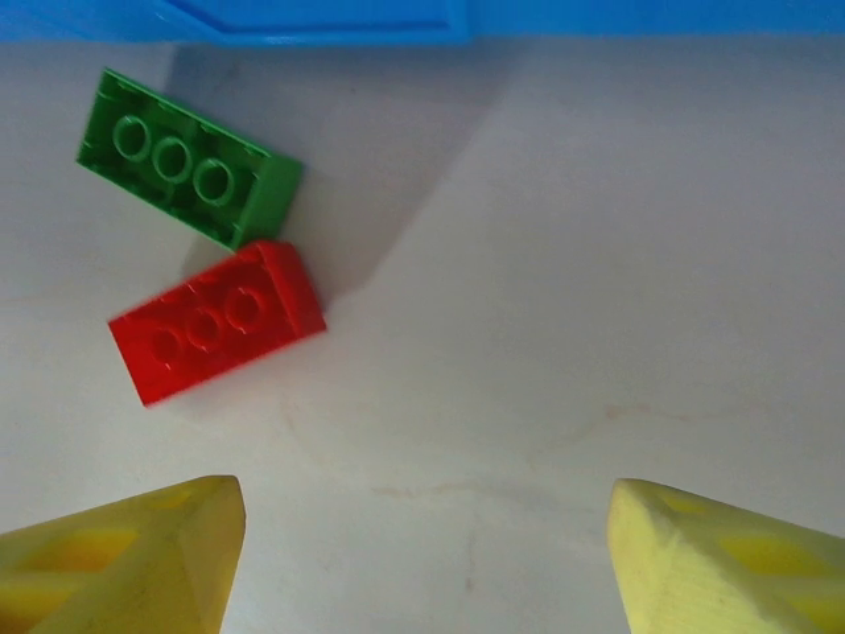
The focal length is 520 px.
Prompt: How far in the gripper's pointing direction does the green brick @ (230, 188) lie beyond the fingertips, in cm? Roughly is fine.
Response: 8 centimeters forward.

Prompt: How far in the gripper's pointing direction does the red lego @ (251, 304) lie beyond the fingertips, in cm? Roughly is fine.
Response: 7 centimeters forward.

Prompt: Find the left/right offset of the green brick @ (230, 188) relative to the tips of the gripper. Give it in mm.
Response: Close to 58 millimeters left.

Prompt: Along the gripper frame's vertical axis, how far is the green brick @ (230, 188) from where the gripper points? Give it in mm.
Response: It's 38 millimeters up in the gripper's frame.

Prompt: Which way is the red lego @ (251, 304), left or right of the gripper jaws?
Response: Going by the photo, left.

